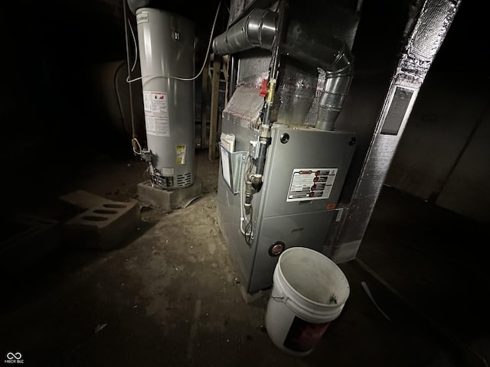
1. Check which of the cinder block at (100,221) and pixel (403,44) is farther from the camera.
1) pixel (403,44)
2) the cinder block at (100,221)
2)
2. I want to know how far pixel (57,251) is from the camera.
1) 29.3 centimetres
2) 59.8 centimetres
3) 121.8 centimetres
3)
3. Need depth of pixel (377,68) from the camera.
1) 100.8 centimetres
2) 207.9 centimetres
1)
